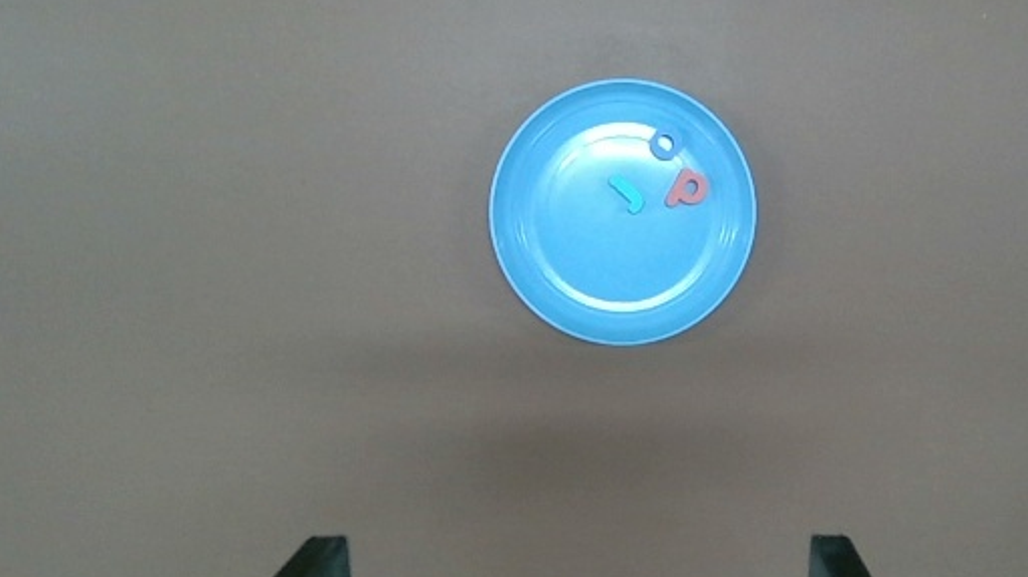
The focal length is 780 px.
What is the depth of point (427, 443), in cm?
61.3
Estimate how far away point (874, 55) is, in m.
0.599
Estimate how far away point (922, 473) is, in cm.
63.3
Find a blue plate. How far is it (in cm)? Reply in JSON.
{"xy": [622, 189], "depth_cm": 59.0}
